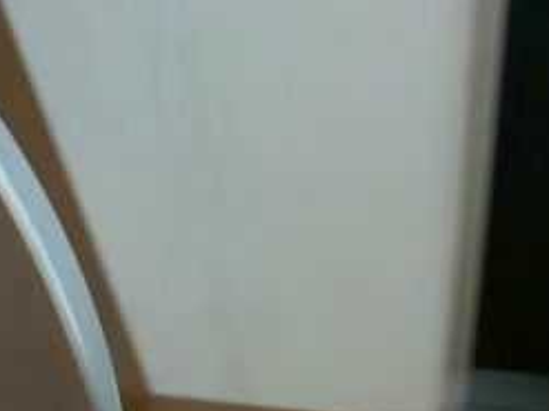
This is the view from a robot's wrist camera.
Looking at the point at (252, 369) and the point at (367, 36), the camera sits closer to the point at (367, 36).
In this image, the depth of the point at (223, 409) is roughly 920 millimetres.
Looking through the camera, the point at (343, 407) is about 893 millimetres away.
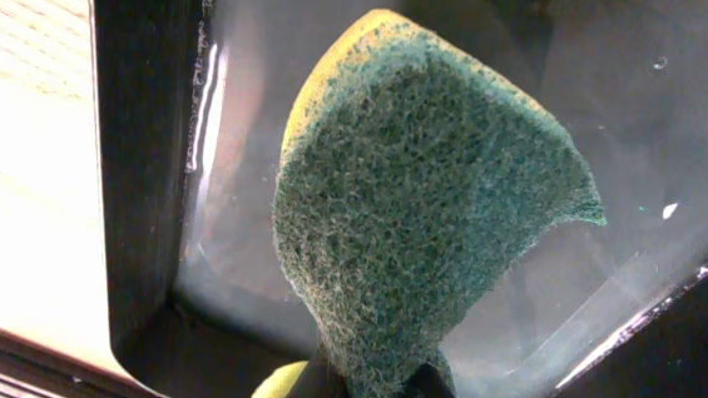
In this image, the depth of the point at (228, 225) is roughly 168 millimetres.
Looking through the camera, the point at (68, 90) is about 154 millimetres away.
